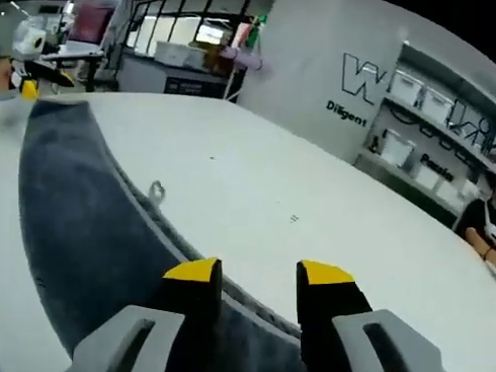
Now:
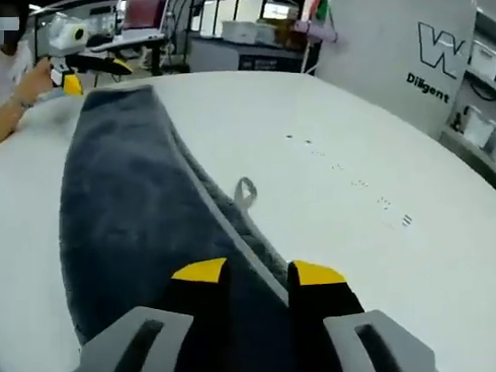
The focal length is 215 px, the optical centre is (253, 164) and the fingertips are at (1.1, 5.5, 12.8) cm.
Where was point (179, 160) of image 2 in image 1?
[111, 170]
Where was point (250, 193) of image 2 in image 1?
[160, 193]
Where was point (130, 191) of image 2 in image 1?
[74, 190]
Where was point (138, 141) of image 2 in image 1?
[77, 151]
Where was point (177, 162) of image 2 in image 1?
[110, 172]
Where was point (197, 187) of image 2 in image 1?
[126, 192]
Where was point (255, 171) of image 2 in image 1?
[168, 181]
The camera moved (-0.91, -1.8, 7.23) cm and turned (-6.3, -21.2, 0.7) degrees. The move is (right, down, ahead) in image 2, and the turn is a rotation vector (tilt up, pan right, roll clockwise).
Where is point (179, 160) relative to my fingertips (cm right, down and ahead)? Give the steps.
Same point in image 1: (111, 170)
Lens distortion: too large to triangulate
Estimated depth ≈ 24.1 cm
Right of the camera ≈ -8.7 cm
Down from the camera ≈ -0.4 cm
Offset = (right, down, depth) - fingertips = (-8.7, -0.4, 24.1) - (1.1, 5.5, 12.8) = (-9.8, -5.9, 11.3) cm
Between the fingers? no
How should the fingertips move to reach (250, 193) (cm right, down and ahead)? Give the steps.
Same point in image 1: (160, 193)
Lens distortion: too large to triangulate
Estimated depth ≈ 22.8 cm
Right of the camera = (x - centre x) × depth / focal length = (250 - 253) × 22.8 / 215 = -0.3 cm
Down from the camera = (y - centre y) × depth / focal length = (193 - 164) × 22.8 / 215 = 3.1 cm
Offset = (right, down, depth) - fingertips = (-0.3, 3.1, 22.8) - (1.1, 5.5, 12.8) = (-1.4, -2.4, 10.0) cm
Between the fingers? no
